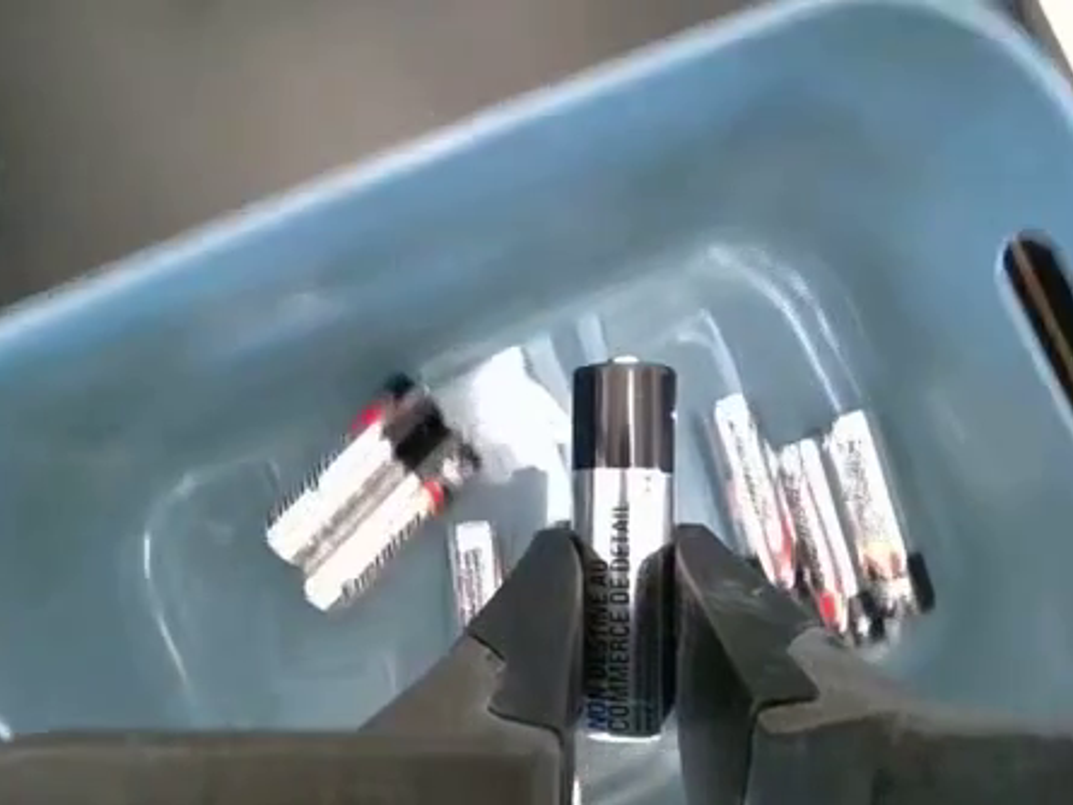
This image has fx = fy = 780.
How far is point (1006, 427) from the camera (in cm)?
17.0
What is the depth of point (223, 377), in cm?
15.7
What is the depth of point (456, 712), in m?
0.060
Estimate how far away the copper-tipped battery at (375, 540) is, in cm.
18.3
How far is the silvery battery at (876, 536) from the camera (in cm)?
19.2
